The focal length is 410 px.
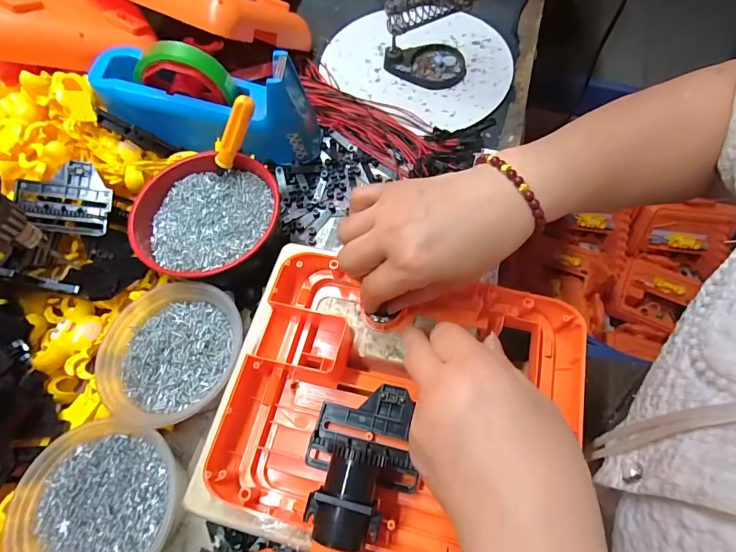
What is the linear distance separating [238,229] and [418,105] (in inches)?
10.48

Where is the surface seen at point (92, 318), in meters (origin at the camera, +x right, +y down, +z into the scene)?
(-0.240, 0.037, 0.363)

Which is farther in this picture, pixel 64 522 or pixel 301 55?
pixel 301 55

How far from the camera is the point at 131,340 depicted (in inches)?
13.04

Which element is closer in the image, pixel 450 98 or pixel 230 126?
pixel 230 126

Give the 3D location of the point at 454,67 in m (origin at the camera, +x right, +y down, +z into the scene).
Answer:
(0.106, -0.255, 0.499)

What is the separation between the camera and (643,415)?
10.22 inches

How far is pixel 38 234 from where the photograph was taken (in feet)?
0.807

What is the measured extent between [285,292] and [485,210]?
0.157 metres

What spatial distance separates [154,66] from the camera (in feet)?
1.229

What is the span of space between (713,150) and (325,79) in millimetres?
408

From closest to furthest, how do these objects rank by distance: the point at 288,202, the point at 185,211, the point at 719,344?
the point at 719,344 → the point at 185,211 → the point at 288,202

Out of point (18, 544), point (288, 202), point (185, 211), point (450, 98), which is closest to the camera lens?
point (18, 544)

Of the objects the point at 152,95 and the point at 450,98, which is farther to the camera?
the point at 450,98

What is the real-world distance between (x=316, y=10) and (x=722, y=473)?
0.636 meters

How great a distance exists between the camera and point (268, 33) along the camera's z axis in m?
0.447

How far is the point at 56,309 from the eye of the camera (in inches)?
15.01

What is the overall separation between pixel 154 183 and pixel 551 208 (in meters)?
0.334

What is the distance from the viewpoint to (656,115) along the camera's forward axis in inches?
10.19

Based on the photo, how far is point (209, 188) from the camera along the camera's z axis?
1.265 feet

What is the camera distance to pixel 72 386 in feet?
1.158

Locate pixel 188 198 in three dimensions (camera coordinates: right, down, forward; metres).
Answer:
(-0.165, -0.071, 0.381)

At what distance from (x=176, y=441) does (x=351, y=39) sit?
50.8 centimetres
